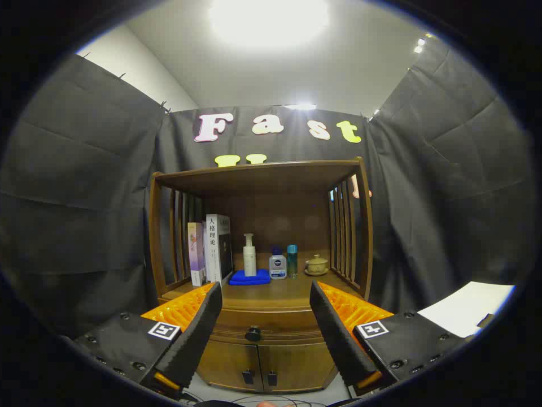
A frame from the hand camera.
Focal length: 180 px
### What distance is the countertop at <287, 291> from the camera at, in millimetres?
I'd estimate 479 mm.

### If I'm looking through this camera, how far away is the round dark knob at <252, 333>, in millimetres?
326 mm from the camera.

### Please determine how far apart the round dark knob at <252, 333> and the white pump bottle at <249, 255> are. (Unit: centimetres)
approx 33.2 cm

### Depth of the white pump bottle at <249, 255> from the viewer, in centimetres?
I'd say 62.9 cm.

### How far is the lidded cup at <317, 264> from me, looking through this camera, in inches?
It's 23.8 in away.

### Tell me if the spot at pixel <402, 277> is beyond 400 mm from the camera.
yes

